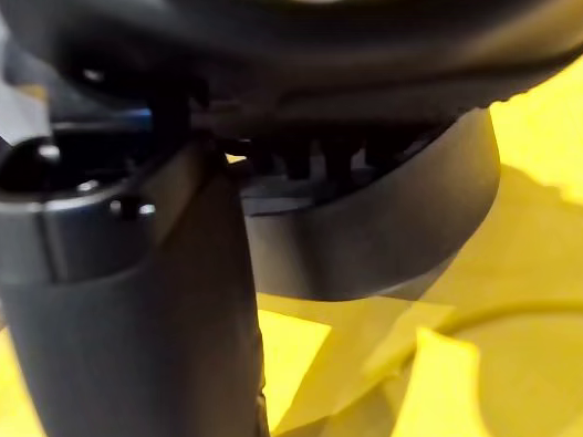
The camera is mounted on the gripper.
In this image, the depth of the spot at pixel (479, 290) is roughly 5 inches.
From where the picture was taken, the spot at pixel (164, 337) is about 2 inches away.
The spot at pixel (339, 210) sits 4 inches from the camera.
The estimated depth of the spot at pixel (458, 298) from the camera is 5 inches.
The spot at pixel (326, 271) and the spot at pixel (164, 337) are 3 inches apart.
